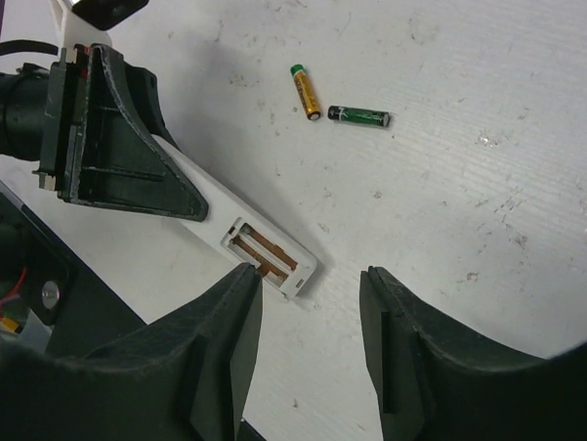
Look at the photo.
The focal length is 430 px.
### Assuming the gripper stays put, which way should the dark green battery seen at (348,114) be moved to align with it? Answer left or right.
Left.

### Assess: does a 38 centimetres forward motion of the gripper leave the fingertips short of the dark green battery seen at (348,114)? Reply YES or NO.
NO.

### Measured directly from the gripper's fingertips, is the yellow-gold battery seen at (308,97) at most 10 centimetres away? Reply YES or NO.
NO.

